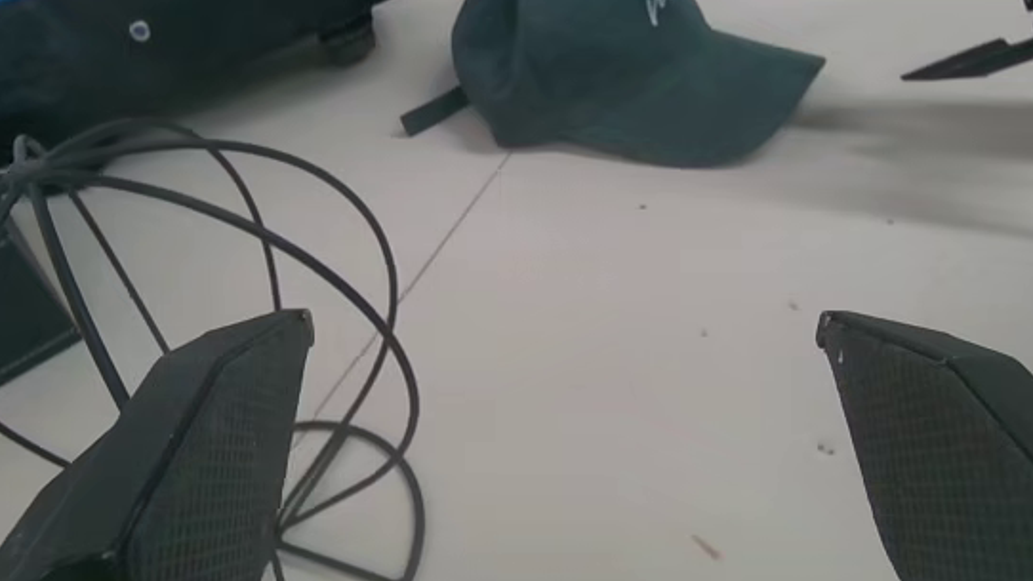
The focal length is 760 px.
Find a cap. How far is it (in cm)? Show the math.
Location: (631, 46)
Endpoints: (457, 19), (824, 63)
Size in the image = √((824 − 457)² + (63 − 19)²) = 370 px
Actual size ≈ 25.1 cm
Depth = focal length × actual size ÷ size in the image = 760 × 25.1 ÷ 370 = 51.6 cm
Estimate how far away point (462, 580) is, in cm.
27.8
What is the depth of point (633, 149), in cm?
47.1
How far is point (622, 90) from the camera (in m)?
0.480
